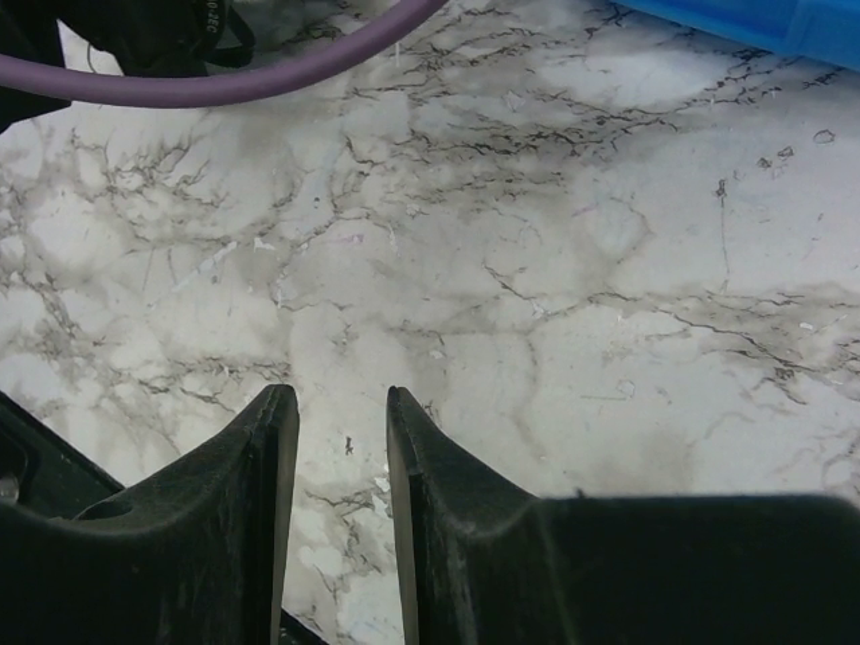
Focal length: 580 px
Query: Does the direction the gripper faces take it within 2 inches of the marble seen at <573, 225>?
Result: No
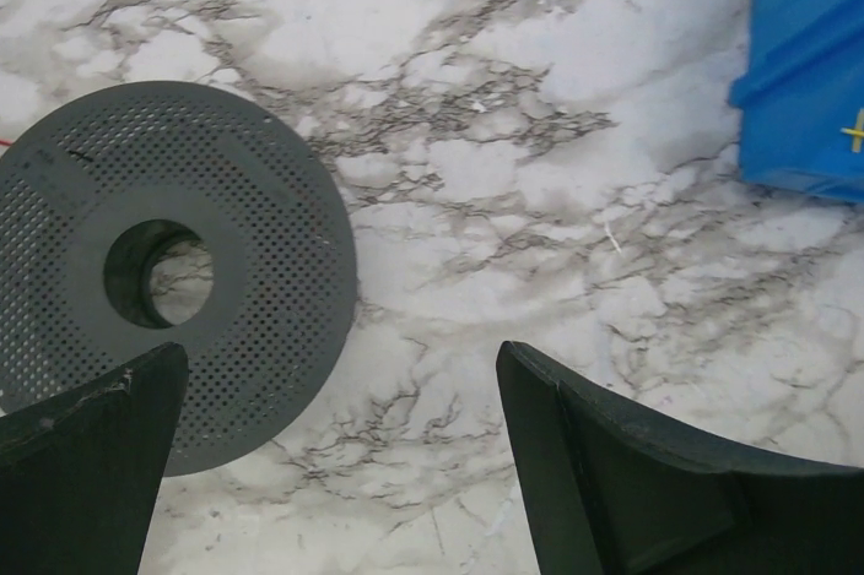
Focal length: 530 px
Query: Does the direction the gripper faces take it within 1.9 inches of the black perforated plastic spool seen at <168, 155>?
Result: No
